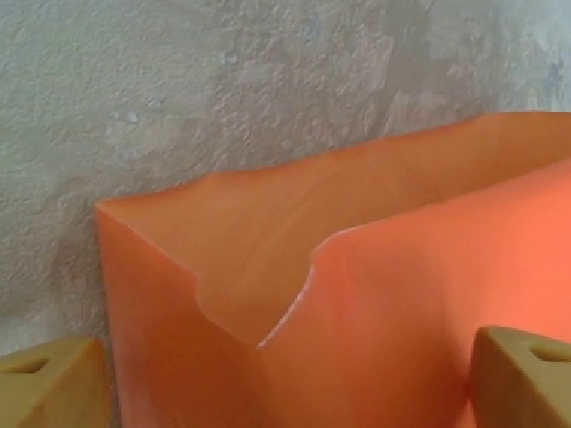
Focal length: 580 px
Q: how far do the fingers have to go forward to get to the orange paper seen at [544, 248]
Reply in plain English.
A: In the gripper's forward direction, the gap from the tips to the orange paper measures 2.0 cm.
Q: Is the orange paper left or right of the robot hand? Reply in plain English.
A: Relative to the gripper, the orange paper is on the right.
